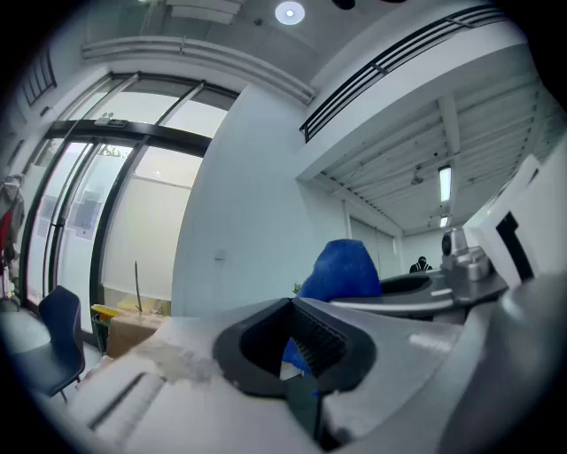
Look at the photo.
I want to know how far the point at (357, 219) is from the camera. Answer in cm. 281 centimeters
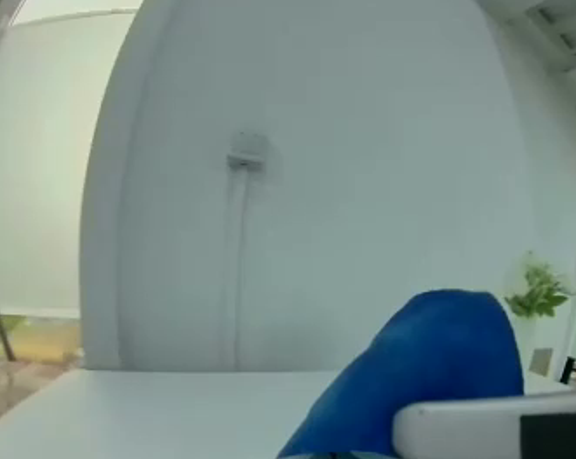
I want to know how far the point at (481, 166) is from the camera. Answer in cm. 85 centimeters
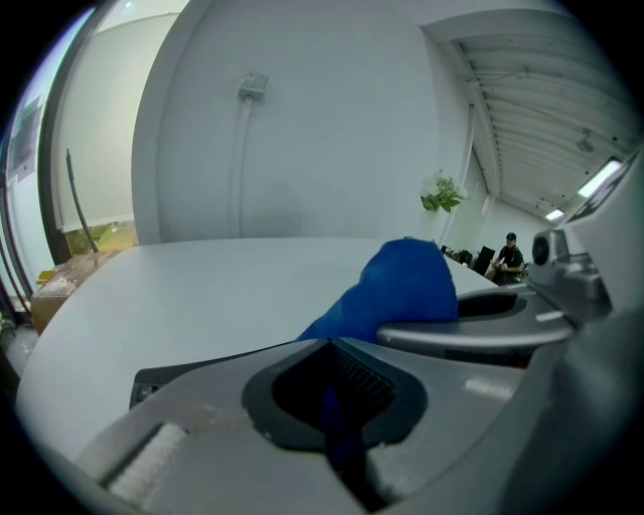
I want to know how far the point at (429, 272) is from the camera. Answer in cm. 8 centimeters
